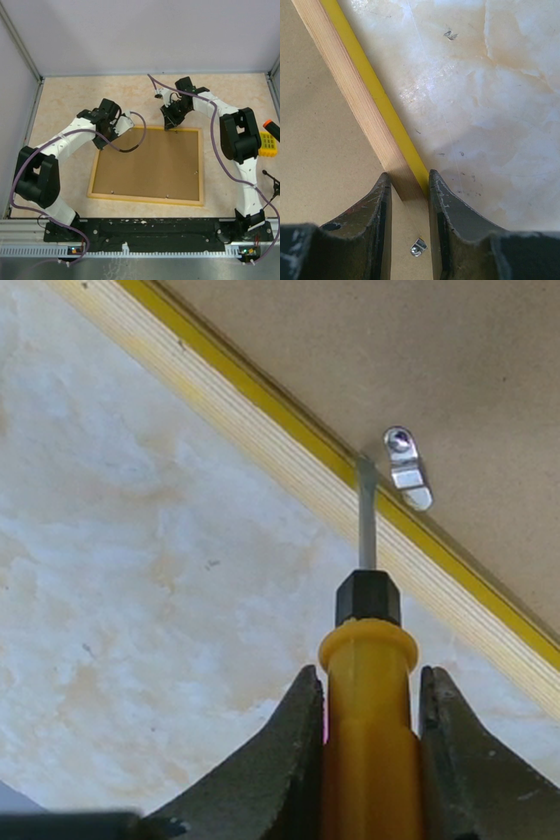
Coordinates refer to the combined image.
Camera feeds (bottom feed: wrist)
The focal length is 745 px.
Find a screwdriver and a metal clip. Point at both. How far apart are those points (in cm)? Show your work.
Screwdriver: at (373, 748), depth ≈ 11.7 cm
Metal clip: at (407, 466), depth ≈ 19.3 cm
Offset in the image plane ≈ 5.8 cm
Depth offset = 19.3 - 11.7 = 7.6 cm
Straight-line distance = √(offset in the image plane² + depth offset²) = √(5.8² + 7.6²) = 9.6 cm
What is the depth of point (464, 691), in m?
0.253
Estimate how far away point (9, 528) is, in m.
0.271
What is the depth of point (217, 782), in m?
0.092
